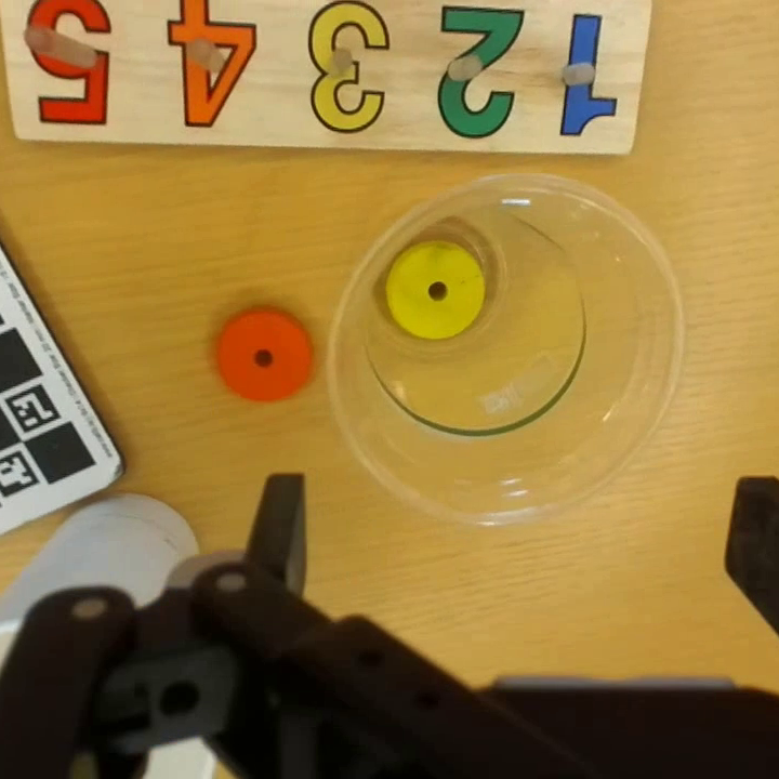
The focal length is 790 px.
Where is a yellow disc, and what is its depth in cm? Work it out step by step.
Location: (422, 312)
Opposite edges: (384, 289), (486, 289)
Size in the image = 486 - 384 = 102 px
Real size ~ 3.9 cm
Distance from the camera = focal length * real size / size in the image = 790 * 3.9 / 102 = 30.2 cm
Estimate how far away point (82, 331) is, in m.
0.299
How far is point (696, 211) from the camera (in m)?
0.308
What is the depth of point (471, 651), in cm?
36.9
